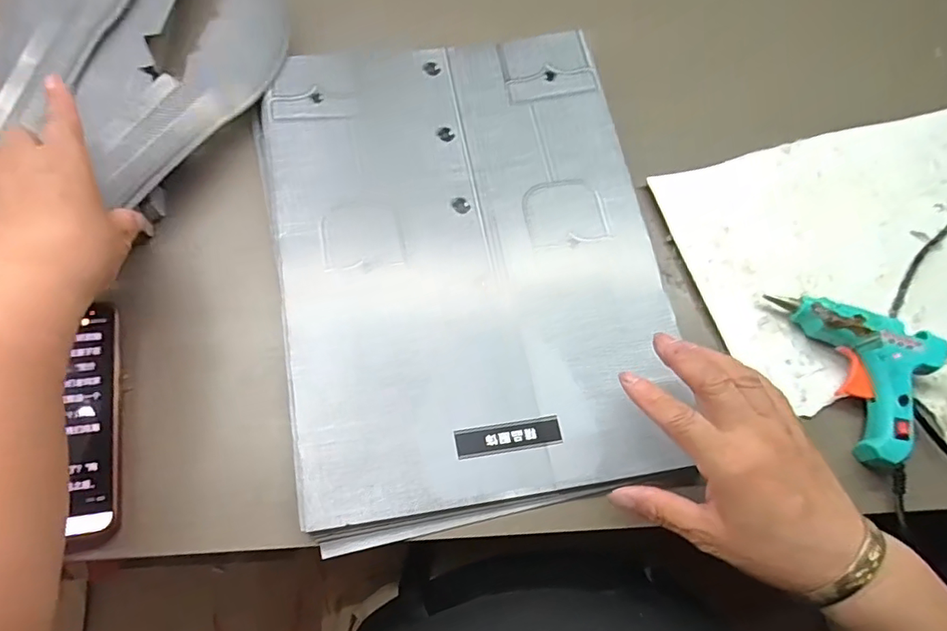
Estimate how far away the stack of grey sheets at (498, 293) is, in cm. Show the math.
Endpoints: (446, 47), (499, 516)
True span ≈ 36.0 cm
Span in pixels = √((499 − 446)² + (516 − 47)²) = 472 px
Focal length ≈ 510 px
Depth = focal length × true span / span in pixels = 510 × 36.0 / 472 = 38.9 cm
